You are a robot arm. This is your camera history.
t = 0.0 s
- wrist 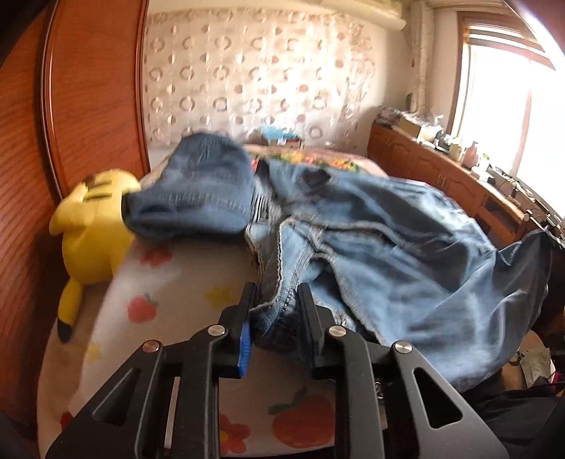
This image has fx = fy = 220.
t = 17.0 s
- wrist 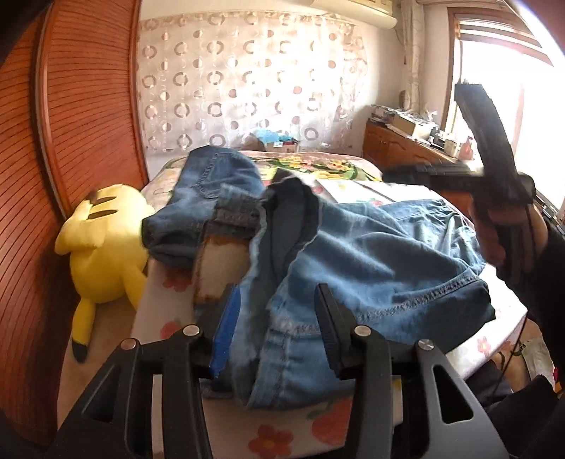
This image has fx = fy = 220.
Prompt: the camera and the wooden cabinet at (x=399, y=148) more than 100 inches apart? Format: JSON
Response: {"result": false}

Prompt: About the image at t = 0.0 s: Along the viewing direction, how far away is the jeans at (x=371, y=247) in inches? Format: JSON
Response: {"result_in": 9.8}

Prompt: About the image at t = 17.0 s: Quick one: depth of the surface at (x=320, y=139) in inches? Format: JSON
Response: {"result_in": 79.5}

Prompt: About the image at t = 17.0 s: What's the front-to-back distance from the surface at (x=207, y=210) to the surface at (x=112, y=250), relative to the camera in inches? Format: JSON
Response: {"result_in": 4.0}

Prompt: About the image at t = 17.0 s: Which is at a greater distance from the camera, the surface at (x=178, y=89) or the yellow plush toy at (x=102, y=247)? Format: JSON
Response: {"result": "surface at (x=178, y=89)"}

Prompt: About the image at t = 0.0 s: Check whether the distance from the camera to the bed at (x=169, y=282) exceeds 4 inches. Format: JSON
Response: {"result": true}

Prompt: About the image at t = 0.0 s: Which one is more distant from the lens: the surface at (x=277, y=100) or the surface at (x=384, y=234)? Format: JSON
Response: {"result": "surface at (x=277, y=100)"}

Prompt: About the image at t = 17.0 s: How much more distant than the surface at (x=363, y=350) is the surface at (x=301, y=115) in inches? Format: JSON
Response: {"result_in": 70.8}

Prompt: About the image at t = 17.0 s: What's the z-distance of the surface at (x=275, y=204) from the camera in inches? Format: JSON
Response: {"result_in": 7.9}

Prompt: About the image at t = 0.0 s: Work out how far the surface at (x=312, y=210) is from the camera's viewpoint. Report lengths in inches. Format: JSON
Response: {"result_in": 11.9}

